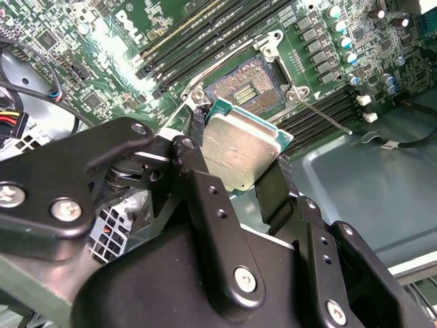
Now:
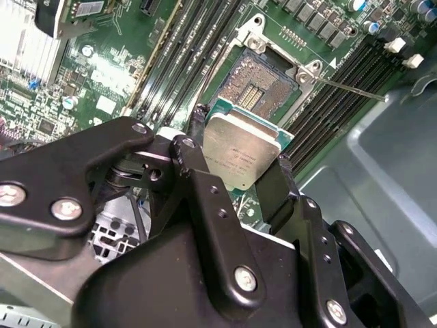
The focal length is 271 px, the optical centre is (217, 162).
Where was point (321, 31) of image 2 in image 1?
[319, 66]
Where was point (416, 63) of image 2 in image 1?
[371, 119]
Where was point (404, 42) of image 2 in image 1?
[370, 100]
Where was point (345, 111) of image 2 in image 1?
[310, 136]
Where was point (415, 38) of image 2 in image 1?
[376, 101]
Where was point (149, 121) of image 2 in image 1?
[153, 77]
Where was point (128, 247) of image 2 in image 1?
hidden
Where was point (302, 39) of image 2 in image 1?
[302, 65]
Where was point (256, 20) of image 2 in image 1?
[276, 35]
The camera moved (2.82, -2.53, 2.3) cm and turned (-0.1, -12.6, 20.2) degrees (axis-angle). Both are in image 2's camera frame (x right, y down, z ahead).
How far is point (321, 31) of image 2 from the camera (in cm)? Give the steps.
In image 1: (319, 66)
Lens distortion: small
Without the rotation = (319, 66) rotated by (0.1, 12.6, -20.2) degrees = (347, 12)
Disparity in x = 347 - 321 = 26 px
Pixels from centre = 347 - 217 = 130 px
Depth = (focal length · move right - pixels from centre · move ahead) / disparity = (271 · 2.82 - 130 · 2.3) / 26 = (764.22 - 299) / 26 = 465.22 / 26 = 17.9 cm
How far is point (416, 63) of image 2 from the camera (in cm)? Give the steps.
In image 1: (371, 119)
Lens distortion: small
Without the rotation = (371, 119) rotated by (0.1, 12.6, -20.2) degrees = (431, 41)
Disparity in y = 41 - 63 = -22 px
Pixels from centre = 41 - 162 = -121 px
Depth = (focal length · move down - pixels from centre · move ahead) / disparity = (271 · (-2.53) - (-121) · 2.3) / (-22) = (-685.63 - (-278.3)) / (-22) = -407.33 / (-22) = 18.5 cm
